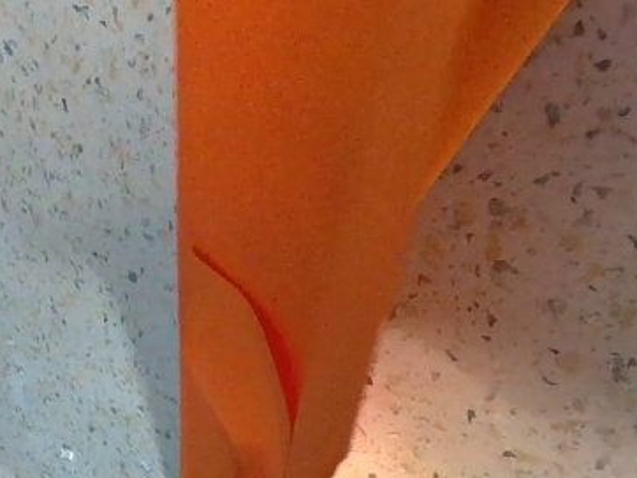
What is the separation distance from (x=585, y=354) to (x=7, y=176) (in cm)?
17.9

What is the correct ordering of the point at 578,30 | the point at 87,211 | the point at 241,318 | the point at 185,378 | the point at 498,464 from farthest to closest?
1. the point at 87,211
2. the point at 185,378
3. the point at 241,318
4. the point at 498,464
5. the point at 578,30

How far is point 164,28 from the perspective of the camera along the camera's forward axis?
14.9 centimetres

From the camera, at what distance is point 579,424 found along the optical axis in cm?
10.8

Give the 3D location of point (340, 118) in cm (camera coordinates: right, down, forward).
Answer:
(0.4, -2.0, 12.1)

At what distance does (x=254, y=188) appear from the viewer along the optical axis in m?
0.136

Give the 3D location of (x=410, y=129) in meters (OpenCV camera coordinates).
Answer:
(0.015, -0.017, 0.114)

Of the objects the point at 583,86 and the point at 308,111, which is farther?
the point at 308,111

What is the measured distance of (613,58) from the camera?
0.095 m

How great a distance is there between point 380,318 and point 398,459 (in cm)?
3.0

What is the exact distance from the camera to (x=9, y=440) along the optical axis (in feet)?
0.899

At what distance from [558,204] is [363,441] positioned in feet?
0.212

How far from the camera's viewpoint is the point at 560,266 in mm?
105

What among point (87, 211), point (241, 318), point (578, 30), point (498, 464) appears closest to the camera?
point (578, 30)

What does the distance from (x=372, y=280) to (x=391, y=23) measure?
0.043m

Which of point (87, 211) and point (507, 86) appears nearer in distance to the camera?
point (507, 86)

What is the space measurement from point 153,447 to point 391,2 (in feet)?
0.468

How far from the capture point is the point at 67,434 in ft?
0.768

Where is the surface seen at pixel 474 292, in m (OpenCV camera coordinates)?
(0.026, 0.009, 0.116)

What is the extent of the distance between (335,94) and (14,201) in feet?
0.449

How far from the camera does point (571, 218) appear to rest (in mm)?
103

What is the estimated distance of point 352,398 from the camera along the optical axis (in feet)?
0.452

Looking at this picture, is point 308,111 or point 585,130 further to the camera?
point 308,111
